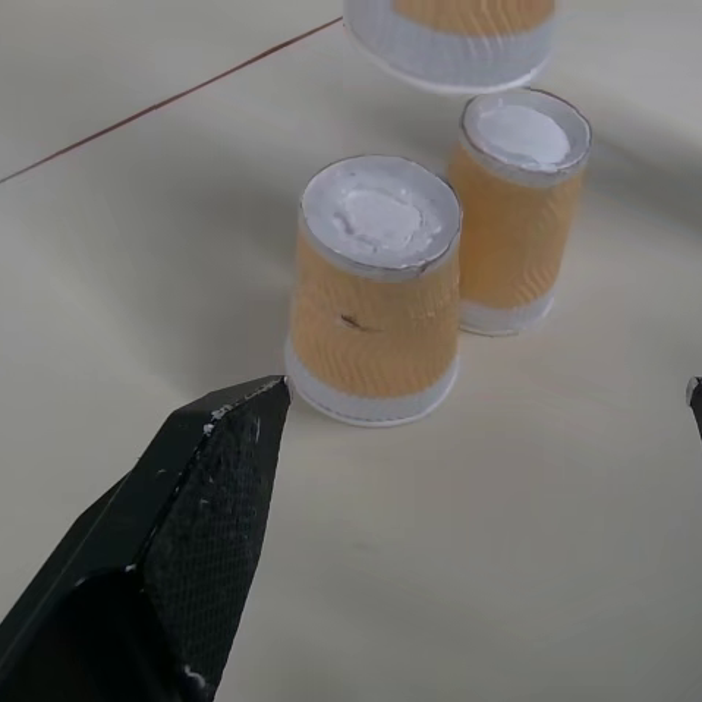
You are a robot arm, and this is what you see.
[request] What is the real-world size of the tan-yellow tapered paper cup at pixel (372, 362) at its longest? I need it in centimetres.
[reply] 10.6cm
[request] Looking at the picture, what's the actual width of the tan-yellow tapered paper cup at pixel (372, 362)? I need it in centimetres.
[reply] 5.7cm
